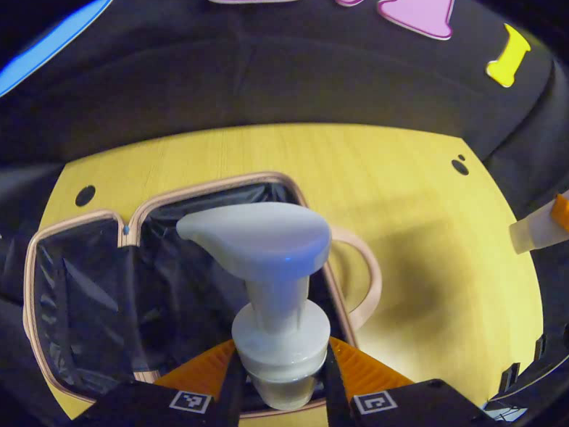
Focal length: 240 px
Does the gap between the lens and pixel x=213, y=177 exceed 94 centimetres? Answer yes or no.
No
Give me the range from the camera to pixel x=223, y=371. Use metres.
0.09 metres
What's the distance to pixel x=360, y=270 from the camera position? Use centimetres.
31 centimetres
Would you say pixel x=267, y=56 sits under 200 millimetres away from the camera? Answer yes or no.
No
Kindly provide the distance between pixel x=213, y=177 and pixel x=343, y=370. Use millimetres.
382 millimetres
